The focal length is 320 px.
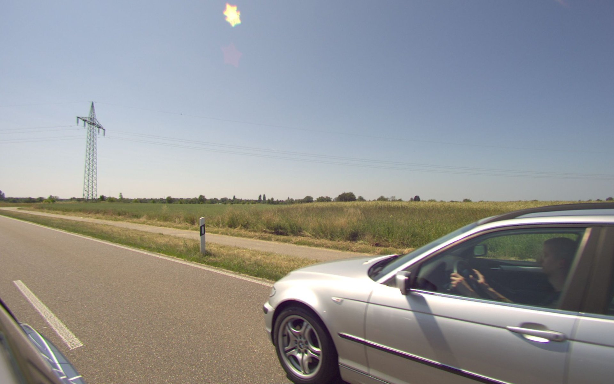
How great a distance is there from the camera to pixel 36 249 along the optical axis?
952 cm

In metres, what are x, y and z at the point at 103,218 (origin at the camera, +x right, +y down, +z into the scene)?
(-19.26, 2.55, 30.93)

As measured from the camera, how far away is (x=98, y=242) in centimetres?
1129

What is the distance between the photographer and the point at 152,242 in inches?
424

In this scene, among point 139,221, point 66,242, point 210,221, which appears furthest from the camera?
point 139,221

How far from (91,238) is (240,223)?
6833 millimetres

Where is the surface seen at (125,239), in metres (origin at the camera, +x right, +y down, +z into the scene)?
(-6.47, 1.72, 11.68)

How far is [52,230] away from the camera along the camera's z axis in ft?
51.5

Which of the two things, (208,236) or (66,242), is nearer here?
(66,242)

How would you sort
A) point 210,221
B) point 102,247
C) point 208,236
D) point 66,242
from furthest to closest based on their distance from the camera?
point 210,221 → point 208,236 → point 66,242 → point 102,247

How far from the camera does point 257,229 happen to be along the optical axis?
54.4 ft

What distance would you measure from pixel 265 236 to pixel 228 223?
489 centimetres

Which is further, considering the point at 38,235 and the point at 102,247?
the point at 38,235

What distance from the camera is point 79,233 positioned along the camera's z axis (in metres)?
14.3

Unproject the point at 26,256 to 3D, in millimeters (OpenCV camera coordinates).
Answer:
(-7276, 1669, 8422)

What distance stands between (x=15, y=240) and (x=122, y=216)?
19166 millimetres

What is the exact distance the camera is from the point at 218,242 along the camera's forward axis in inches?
527

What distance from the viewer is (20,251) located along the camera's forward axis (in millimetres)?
9280

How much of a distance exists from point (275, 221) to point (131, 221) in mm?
16023

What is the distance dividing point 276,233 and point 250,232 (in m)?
1.95

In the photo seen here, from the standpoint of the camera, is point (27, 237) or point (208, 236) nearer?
point (27, 237)

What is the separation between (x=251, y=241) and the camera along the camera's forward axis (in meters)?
13.9

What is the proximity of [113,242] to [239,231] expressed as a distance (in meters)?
6.45
